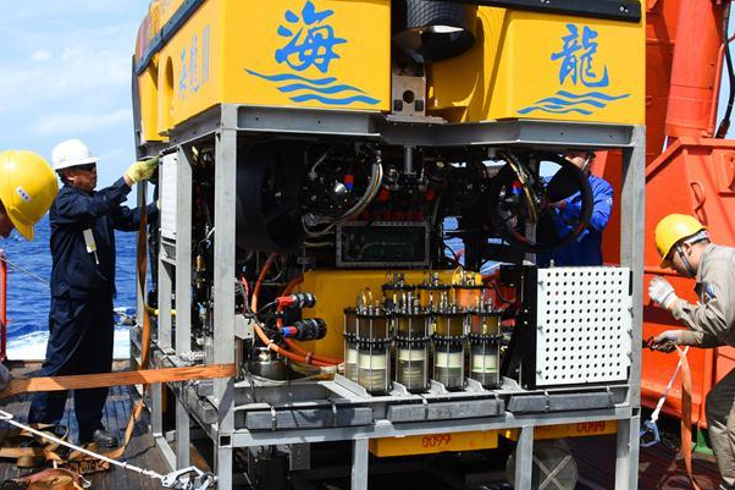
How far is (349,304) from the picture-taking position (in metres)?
5.26

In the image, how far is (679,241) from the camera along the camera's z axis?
5.28 metres

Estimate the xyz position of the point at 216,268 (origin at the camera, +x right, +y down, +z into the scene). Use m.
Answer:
(-0.77, 0.12, 4.36)

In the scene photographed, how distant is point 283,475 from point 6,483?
179 centimetres

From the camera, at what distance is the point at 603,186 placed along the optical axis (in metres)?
7.03

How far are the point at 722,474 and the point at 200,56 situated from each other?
394cm

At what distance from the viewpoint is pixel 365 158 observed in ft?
16.8

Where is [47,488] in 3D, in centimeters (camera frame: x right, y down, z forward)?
(-200, 152, 522)

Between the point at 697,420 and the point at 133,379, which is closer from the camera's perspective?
the point at 133,379

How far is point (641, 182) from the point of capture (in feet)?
17.0

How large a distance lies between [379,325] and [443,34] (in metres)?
1.63

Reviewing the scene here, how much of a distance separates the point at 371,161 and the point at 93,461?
2.90 meters

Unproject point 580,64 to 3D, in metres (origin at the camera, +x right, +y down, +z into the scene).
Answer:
(1.18, -1.00, 4.89)

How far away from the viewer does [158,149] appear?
7118 millimetres

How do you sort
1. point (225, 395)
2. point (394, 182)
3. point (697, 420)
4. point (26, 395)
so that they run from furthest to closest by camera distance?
point (26, 395) → point (697, 420) → point (394, 182) → point (225, 395)

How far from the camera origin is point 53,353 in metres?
6.13

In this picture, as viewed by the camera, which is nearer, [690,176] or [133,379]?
[133,379]

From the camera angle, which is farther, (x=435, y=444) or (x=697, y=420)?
(x=697, y=420)

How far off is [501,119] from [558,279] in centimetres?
96

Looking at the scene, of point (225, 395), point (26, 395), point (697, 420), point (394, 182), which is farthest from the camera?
point (26, 395)

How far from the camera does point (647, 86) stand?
27.3 ft

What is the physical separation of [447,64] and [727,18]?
12.5 feet

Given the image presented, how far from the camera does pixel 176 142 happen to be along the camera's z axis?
18.1 ft
